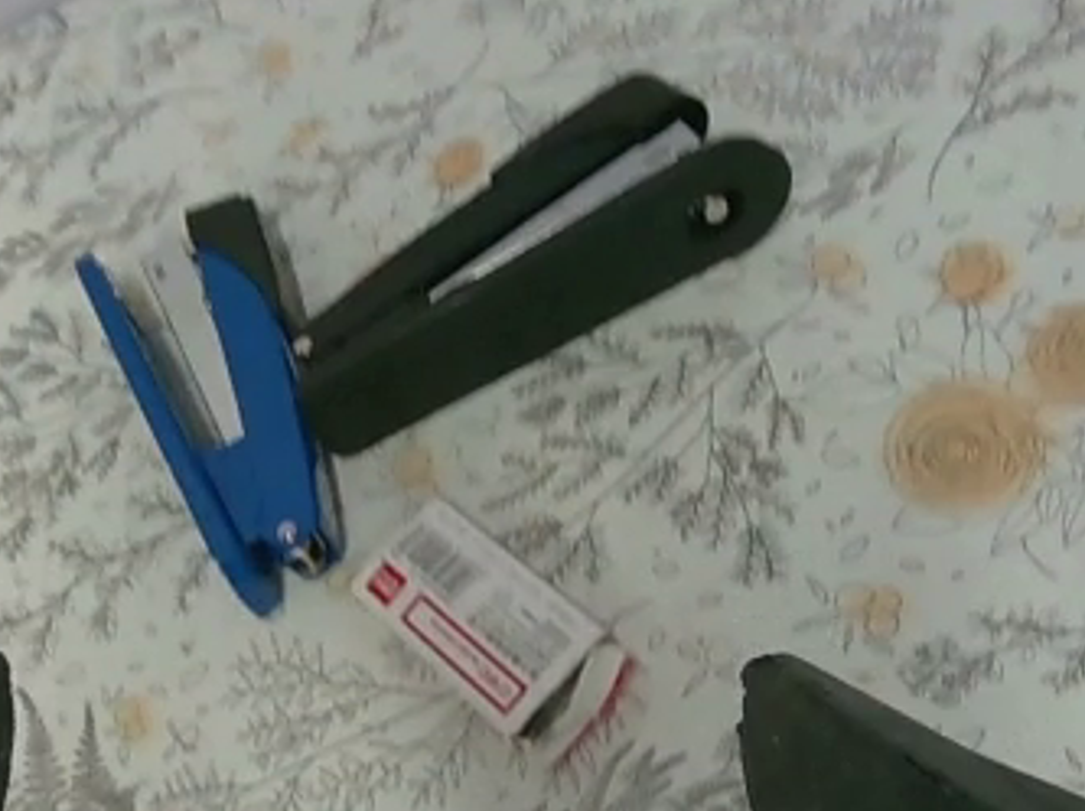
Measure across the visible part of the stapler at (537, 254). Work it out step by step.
True size: about 19.7 cm
Opposite edges: (160, 443), (761, 143)
Size in the image = sqrt((761 - 160)^2 + (443 - 143)^2) = 672 px
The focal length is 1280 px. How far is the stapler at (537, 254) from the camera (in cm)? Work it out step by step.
Distance from the camera = focal length * true size / size in the image = 1280 * 19.7 / 672 = 37.5 cm
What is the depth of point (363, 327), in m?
0.395
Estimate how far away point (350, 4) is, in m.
0.499
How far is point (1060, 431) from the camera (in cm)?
33.2
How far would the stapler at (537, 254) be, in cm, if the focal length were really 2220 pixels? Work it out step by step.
Distance from the camera = focal length * true size / size in the image = 2220 * 19.7 / 672 = 65.1 cm
